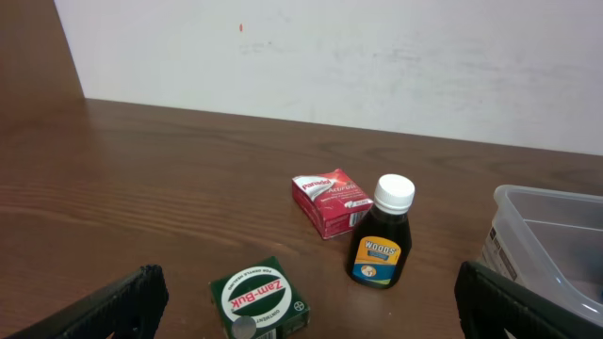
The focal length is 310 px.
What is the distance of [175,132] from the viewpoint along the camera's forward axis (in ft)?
1.789

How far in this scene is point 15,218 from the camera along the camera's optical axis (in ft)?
1.102

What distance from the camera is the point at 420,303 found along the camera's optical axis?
0.279 m

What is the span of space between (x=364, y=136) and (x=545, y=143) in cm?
34.8

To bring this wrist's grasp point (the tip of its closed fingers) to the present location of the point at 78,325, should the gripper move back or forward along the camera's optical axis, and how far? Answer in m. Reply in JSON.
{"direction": "back", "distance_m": 0.034}

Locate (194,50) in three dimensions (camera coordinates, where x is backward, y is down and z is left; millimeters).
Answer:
(-569, -224, 205)

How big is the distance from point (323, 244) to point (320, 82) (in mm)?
339

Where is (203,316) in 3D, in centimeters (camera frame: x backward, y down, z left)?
(-25.5, 12.3, 8.4)

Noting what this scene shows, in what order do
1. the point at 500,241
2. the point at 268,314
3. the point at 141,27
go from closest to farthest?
1. the point at 268,314
2. the point at 500,241
3. the point at 141,27

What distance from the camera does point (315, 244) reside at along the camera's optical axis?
33.5cm

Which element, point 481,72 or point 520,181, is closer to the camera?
point 520,181

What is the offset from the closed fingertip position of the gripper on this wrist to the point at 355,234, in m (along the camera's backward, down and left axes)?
(-0.182, 0.024, -0.048)

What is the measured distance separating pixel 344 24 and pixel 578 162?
491 millimetres

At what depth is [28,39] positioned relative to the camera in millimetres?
526

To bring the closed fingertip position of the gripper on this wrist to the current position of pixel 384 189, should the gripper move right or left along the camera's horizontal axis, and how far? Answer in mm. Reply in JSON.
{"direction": "right", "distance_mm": 64}

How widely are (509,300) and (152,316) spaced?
3.72 inches

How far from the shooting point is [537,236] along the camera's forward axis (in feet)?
0.971

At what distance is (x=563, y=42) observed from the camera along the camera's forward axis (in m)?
0.487

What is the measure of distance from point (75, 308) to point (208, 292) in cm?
22.9

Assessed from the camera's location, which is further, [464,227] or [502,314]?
[464,227]

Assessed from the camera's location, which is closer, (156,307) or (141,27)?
(156,307)

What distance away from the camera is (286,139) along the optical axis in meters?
0.548

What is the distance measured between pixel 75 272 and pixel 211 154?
0.244 metres

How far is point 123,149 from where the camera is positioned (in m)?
0.484

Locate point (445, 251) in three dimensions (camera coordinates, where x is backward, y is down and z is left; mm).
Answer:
(-338, 91, -156)

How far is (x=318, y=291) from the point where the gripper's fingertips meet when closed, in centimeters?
20.5

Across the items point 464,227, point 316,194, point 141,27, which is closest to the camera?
point 316,194
